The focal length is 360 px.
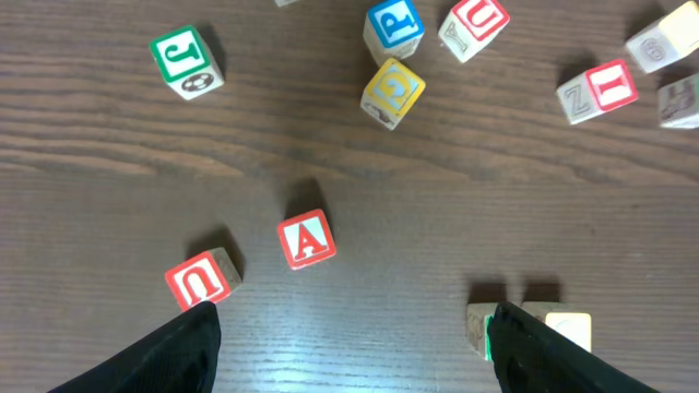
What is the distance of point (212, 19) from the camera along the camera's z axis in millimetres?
251

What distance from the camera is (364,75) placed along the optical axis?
0.256 metres

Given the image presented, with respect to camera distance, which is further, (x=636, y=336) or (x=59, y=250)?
(x=636, y=336)

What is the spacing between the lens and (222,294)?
212mm

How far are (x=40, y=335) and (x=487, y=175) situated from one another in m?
0.322

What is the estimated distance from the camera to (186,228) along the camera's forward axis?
24.1 centimetres

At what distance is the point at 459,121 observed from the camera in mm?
257

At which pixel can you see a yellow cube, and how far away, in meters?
[394, 90], 0.225 meters

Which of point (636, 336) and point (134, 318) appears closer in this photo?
point (134, 318)

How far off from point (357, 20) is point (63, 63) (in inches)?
8.18

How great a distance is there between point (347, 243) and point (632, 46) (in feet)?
0.850

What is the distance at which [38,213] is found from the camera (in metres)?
0.236

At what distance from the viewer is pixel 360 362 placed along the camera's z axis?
244 millimetres

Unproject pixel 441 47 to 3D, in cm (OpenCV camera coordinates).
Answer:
(6.6, -11.0, 26.0)

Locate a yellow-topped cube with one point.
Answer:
(569, 330)

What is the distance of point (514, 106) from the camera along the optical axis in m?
0.260

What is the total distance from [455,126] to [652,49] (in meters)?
0.152

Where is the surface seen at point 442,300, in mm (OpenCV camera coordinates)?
(64, 73, 250)
